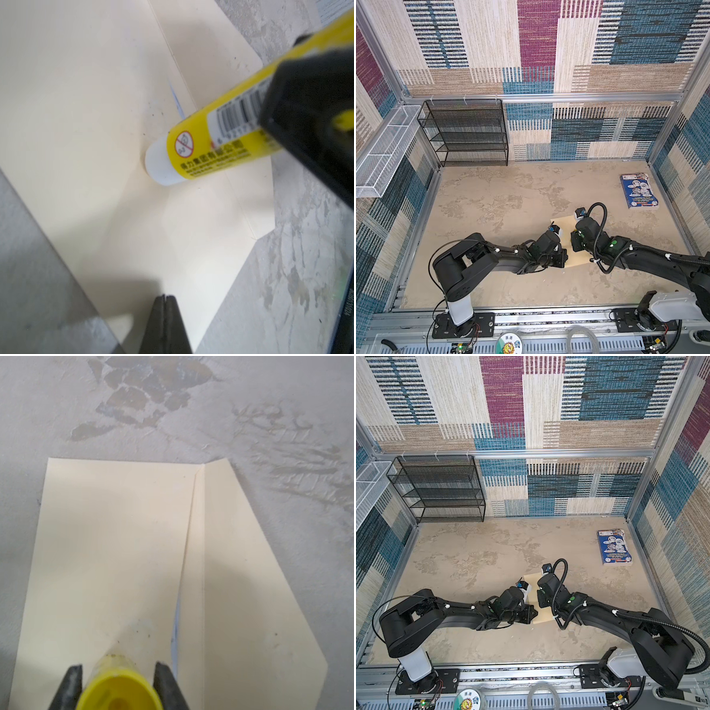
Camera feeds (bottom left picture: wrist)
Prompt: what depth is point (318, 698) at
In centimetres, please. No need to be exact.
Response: 17cm

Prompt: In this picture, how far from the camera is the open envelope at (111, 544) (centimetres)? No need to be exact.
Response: 17cm

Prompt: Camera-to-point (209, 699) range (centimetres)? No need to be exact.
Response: 16cm

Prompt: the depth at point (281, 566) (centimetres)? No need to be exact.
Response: 18cm

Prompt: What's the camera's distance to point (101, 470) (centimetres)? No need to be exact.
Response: 18cm

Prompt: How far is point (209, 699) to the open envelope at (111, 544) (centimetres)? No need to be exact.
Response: 10cm

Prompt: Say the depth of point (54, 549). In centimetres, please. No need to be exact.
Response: 17cm

